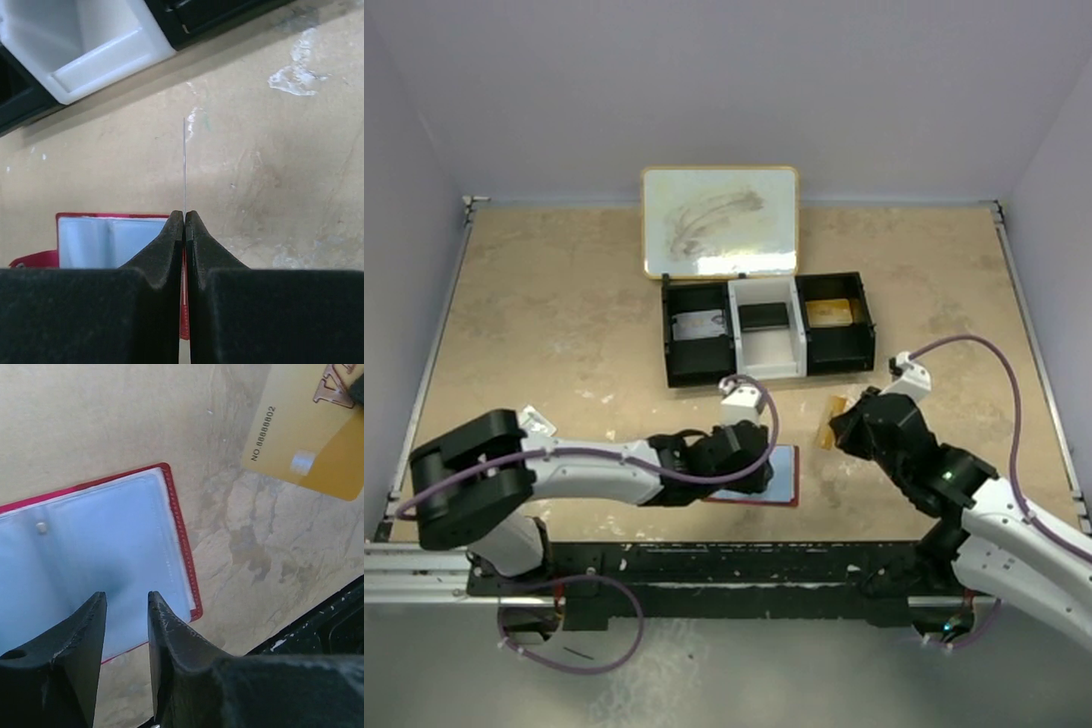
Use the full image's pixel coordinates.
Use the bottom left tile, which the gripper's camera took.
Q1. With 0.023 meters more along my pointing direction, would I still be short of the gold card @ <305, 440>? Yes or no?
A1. Yes

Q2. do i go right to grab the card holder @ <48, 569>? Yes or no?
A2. No

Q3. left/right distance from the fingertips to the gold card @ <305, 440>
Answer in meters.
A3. 0.08 meters right

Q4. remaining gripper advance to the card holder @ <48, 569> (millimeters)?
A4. 15 millimeters

